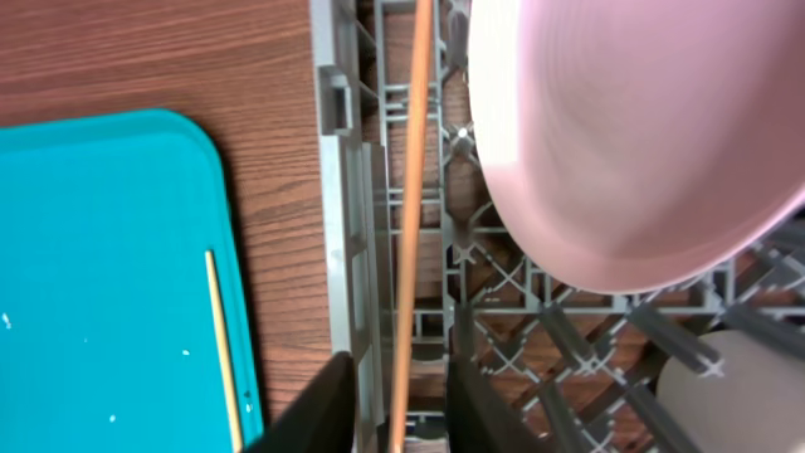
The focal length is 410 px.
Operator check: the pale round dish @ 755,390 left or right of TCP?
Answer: Right
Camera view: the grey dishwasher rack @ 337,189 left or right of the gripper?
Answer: Left
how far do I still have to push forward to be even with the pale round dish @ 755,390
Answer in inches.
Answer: About 3in
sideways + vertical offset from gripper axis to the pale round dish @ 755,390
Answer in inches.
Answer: 7in right, 3in down
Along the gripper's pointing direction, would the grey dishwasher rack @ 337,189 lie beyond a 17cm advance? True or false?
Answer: False
